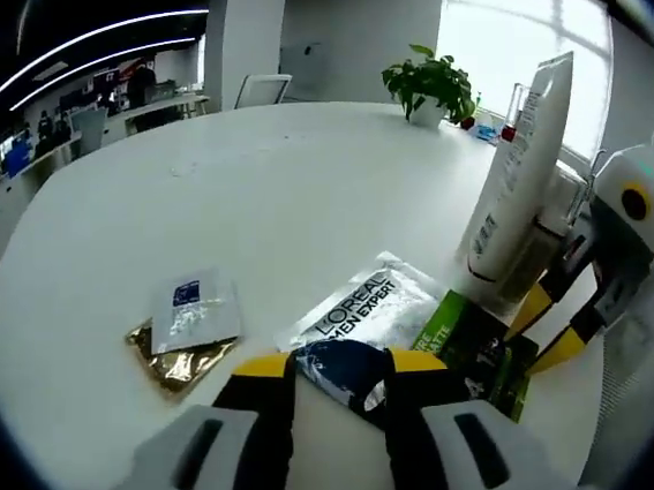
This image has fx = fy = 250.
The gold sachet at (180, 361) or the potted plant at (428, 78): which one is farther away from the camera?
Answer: the potted plant
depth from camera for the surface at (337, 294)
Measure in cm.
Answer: 16.5 cm
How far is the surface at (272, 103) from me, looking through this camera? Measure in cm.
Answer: 117.5 cm
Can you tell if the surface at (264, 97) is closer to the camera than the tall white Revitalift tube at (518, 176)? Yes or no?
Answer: no
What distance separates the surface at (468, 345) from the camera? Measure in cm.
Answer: 13.1 cm
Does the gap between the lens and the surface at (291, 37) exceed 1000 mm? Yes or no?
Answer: yes
